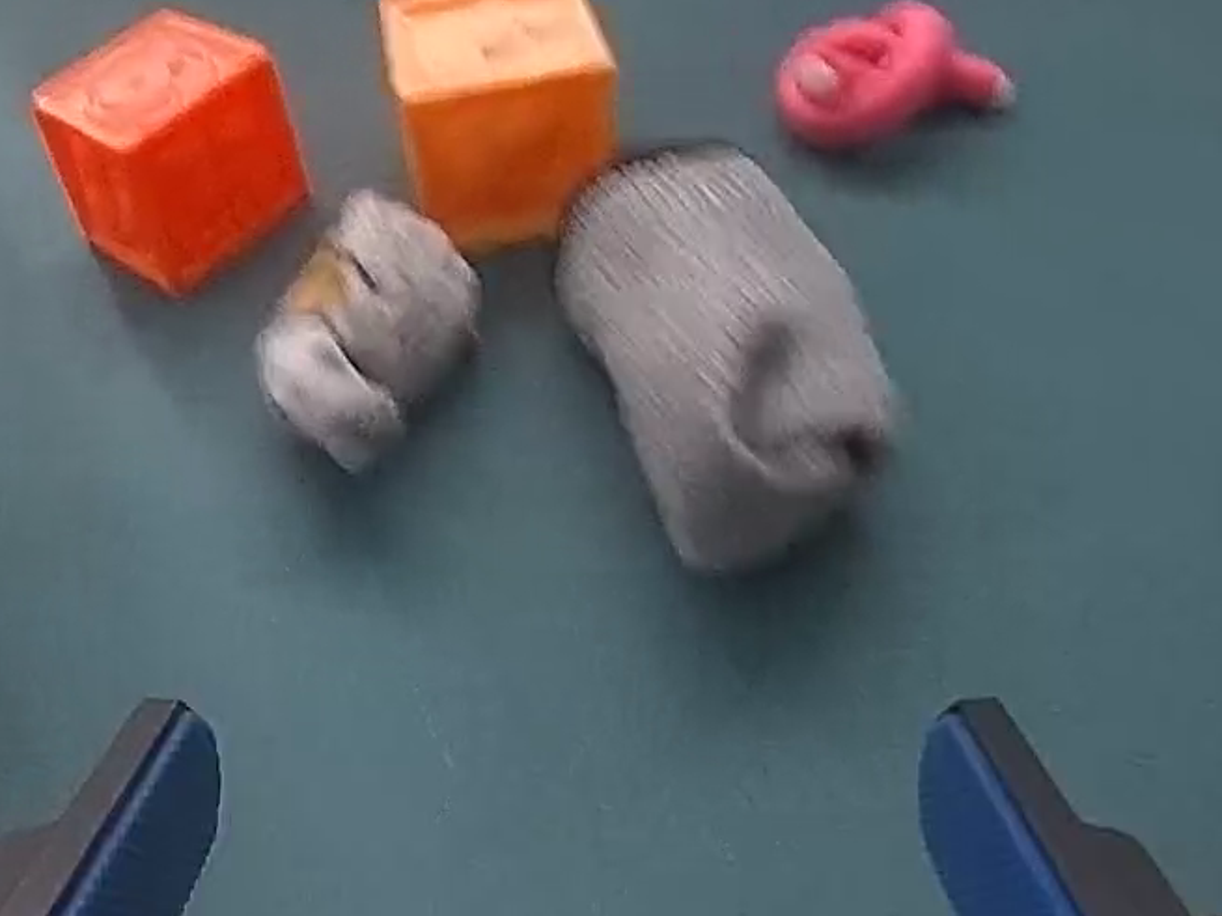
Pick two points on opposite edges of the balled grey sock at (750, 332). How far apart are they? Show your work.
Real span ≈ 5.2 cm
Edge pixels: (616, 396), (849, 287)
Span in pixels = √((849 − 616)² + (396 − 287)²) = 257 px
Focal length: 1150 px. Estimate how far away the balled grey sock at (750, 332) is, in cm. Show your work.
Depth = focal length × real span / span in pixels = 1150 × 5.2 / 257 = 23.3 cm
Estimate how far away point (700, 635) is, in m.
0.231
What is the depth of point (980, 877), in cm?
9.4
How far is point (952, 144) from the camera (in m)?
0.332
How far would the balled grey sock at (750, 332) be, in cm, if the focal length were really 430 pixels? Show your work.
Depth = focal length × real span / span in pixels = 430 × 5.2 / 257 = 8.7 cm
